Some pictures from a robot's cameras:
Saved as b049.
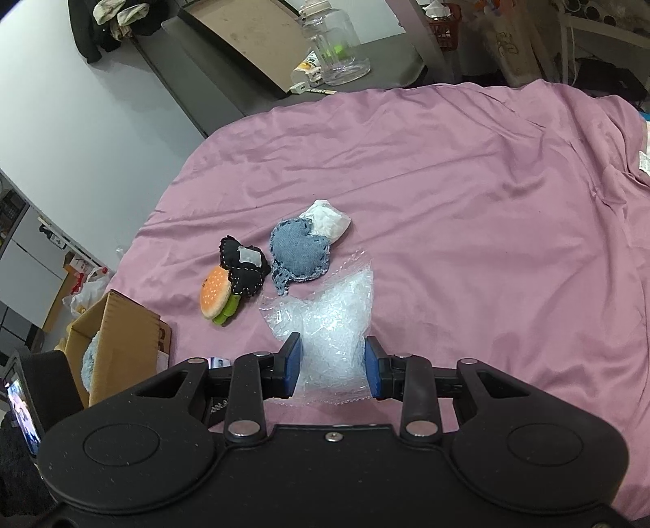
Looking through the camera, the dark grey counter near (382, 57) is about fifty-nine centimetres away.
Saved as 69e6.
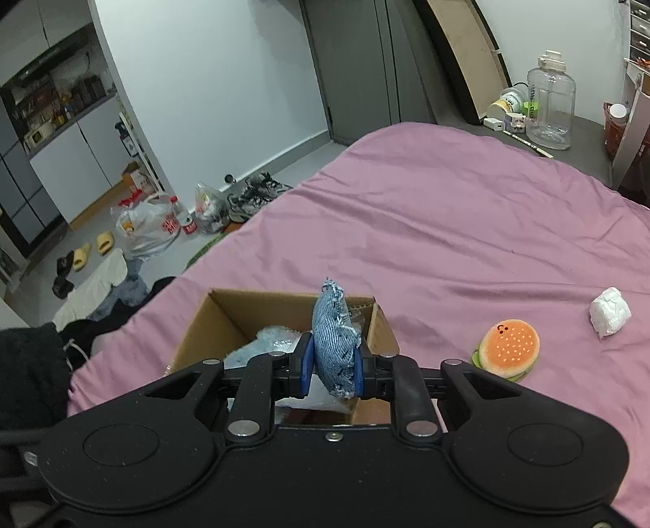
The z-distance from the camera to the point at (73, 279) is one hundred twenty-three centimetres.
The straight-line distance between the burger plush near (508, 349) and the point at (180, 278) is forty centimetres.
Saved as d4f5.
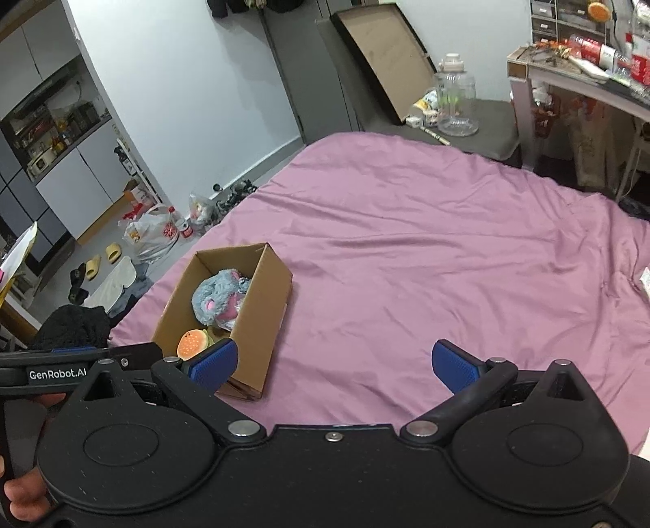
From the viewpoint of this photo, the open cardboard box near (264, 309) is thirty-seven centimetres away.
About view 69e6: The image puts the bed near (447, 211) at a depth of thirty-six centimetres.
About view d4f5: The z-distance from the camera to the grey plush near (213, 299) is forty-two centimetres.
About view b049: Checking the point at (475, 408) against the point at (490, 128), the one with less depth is the point at (475, 408).
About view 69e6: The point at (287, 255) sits thirty-seven centimetres from the camera.
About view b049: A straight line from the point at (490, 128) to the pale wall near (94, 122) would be one hundred fifty-two centimetres long.
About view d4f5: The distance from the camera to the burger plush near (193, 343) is thirty-seven centimetres.
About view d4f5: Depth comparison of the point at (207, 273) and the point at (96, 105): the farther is the point at (96, 105).
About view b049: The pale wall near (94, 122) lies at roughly ninety-four centimetres from the camera.
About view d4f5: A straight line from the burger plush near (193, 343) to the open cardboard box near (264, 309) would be eleven centimetres long.
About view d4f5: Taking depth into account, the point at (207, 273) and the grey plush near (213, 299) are seven centimetres apart.
